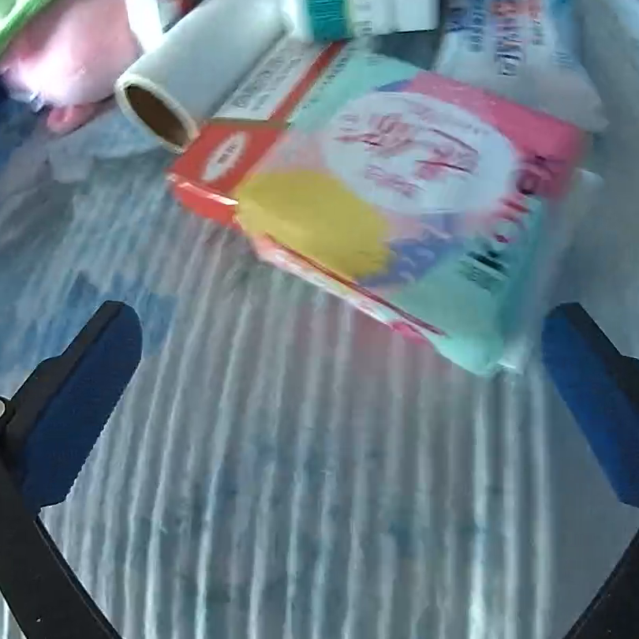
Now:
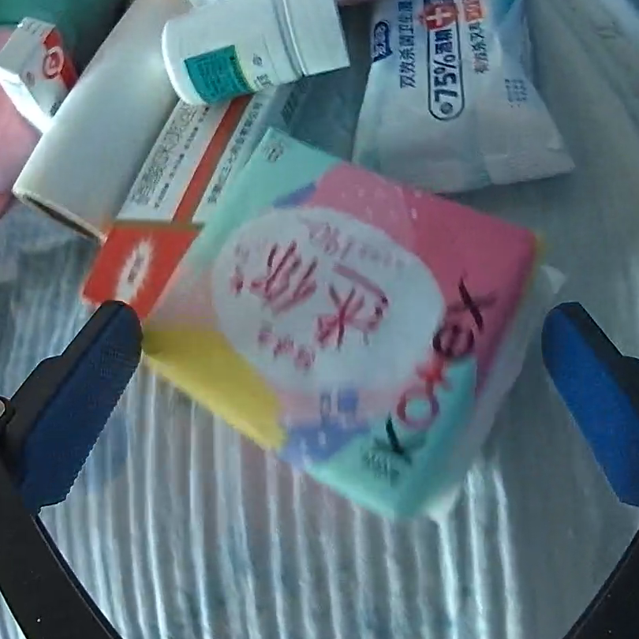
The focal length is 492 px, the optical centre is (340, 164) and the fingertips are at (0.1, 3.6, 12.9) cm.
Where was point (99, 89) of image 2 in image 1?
[216, 15]
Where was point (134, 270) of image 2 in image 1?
[226, 154]
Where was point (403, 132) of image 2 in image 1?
[472, 79]
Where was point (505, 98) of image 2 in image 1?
[556, 65]
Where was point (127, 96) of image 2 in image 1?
[238, 26]
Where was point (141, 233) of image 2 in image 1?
[236, 128]
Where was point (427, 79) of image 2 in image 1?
[493, 48]
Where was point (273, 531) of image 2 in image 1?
[306, 414]
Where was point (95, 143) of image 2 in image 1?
[207, 55]
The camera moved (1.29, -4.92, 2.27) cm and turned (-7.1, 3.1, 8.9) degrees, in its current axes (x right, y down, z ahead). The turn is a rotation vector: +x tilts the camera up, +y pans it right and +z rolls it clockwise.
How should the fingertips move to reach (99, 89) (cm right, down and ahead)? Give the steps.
In image 1: (216, 15)
Lens distortion: large, but it mostly cancels out here
With the camera's turn undone = (216, 15) rotated by (7.1, -3.1, -8.9) degrees = (153, -33)
Parallax in y = -33 - 89 = -122 px
Pixels from centre = -33 - 164 = -197 px
Depth = (focal length · move down - pixels from centre · move ahead) / parallax = (492 · (-4.92) - (-197) · 2.27) / (-122) = (-2420.64 - (-447.19)) / (-122) = -1973.45 / (-122) = 16.2 cm
Right of the camera ≈ -8.8 cm
Down from the camera ≈ -2.7 cm
Offset = (right, down, depth) - fingertips = (-8.8, -2.7, 16.2) - (0.1, 3.6, 12.9) = (-8.9, -6.3, 3.3) cm
Would the fingertips close on that exact spot? no
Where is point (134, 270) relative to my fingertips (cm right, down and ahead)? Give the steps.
In image 1: (226, 154)
Lens distortion: large, but it mostly cancels out here
With the camera's turn undone = (226, 154) rotated by (7.1, -3.1, -8.9) degrees = (192, 113)
Parallax in y = 113 - 270 = -157 px
Pixels from centre = 113 - 164 = -51 px
Depth = (focal length · move down - pixels from centre · move ahead) / parallax = (492 · (-4.92) - (-51) · 2.27) / (-157) = (-2420.64 - (-115.77)) / (-157) = -2304.87 / (-157) = 14.7 cm
Right of the camera ≈ -6.7 cm
Down from the camera ≈ 3.4 cm
Offset = (right, down, depth) - fingertips = (-6.7, 3.4, 14.7) - (0.1, 3.6, 12.9) = (-6.8, -0.2, 1.8) cm
Would the fingertips close on that exact spot? no
